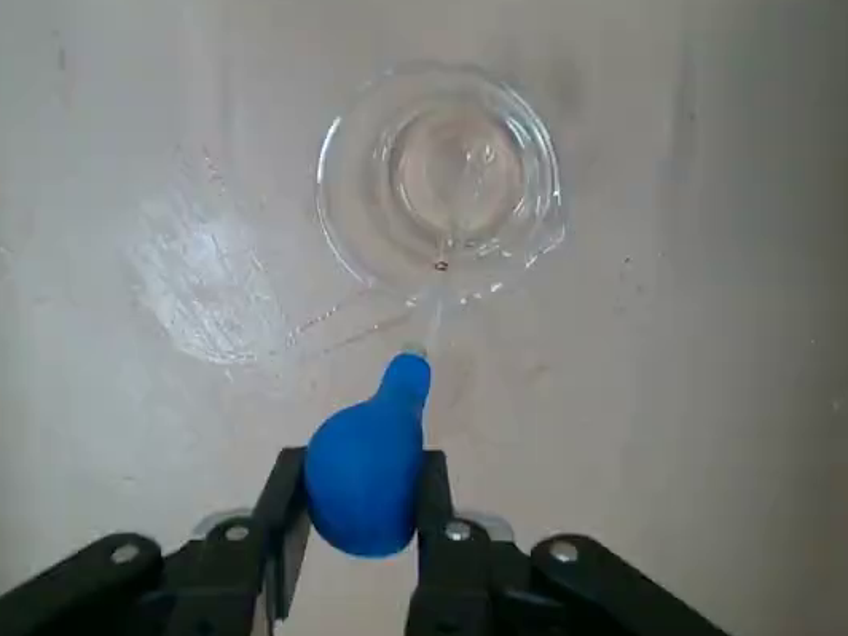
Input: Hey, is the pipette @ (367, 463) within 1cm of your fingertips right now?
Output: No.
